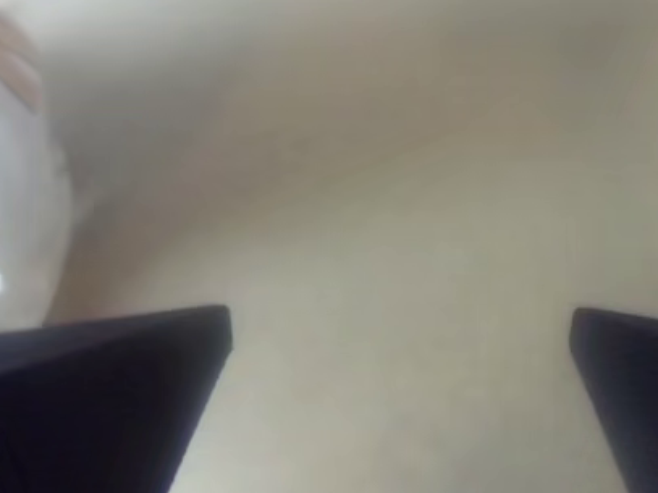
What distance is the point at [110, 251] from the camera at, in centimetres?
37.4 cm
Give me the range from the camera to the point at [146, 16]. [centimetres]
47.4 cm
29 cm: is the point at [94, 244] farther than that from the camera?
Yes
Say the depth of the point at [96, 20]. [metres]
0.491 m
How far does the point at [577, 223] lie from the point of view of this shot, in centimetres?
31.1 cm
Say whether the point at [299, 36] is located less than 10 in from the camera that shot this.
No
